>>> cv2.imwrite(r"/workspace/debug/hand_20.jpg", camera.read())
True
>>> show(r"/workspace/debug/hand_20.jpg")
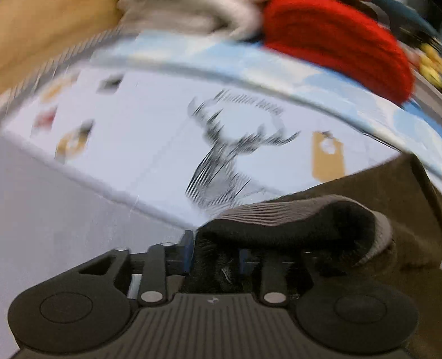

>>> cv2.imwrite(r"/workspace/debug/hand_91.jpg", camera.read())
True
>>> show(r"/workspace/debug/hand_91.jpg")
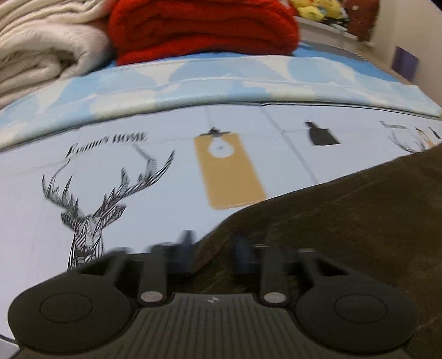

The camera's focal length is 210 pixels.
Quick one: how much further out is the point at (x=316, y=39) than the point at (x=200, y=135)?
around 67.6cm

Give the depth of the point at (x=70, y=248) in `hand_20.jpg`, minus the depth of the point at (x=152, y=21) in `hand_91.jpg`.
-19.8cm

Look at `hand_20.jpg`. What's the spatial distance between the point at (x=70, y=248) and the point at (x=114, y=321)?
around 22.2cm

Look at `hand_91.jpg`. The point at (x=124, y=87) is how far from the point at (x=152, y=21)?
around 20.6cm

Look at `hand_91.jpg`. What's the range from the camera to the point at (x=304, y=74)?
around 47.2cm

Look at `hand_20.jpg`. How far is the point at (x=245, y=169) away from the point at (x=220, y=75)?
around 27.6cm

